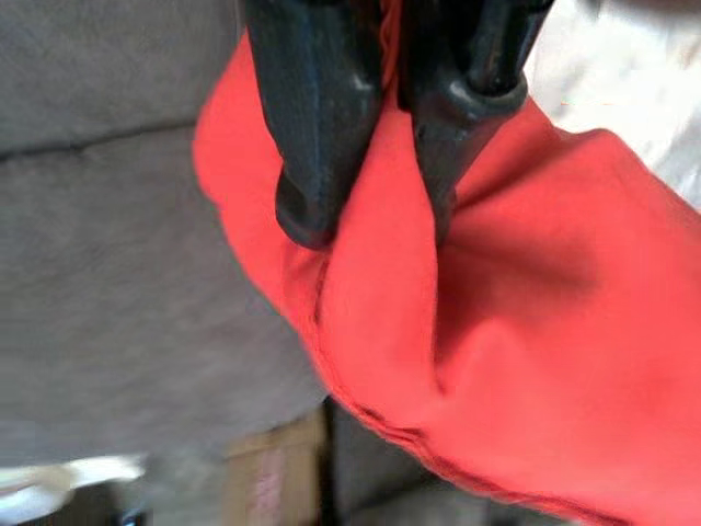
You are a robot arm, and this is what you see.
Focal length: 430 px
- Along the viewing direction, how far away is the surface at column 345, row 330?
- Maybe 0.07 meters.
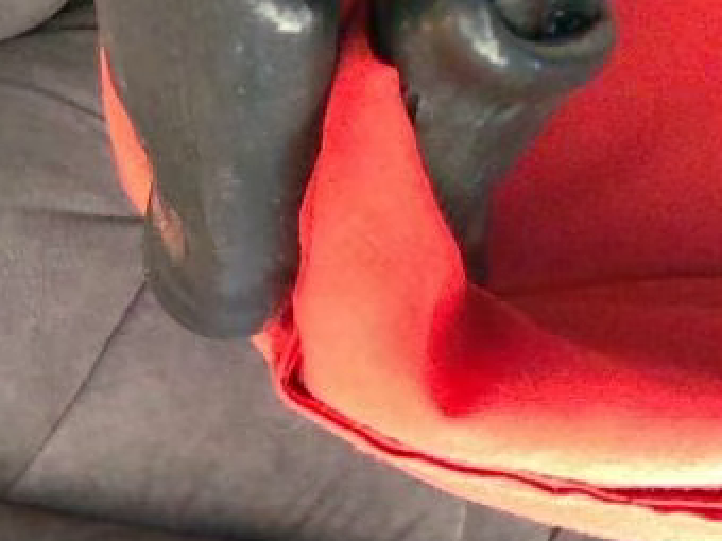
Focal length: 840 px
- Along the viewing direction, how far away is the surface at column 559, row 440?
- Maybe 0.06 meters.
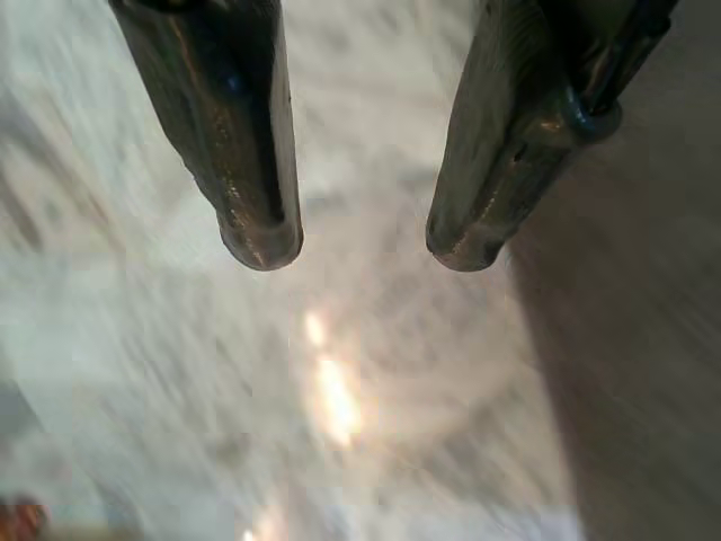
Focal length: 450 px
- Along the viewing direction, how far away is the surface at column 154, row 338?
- Maybe 0.95 meters.
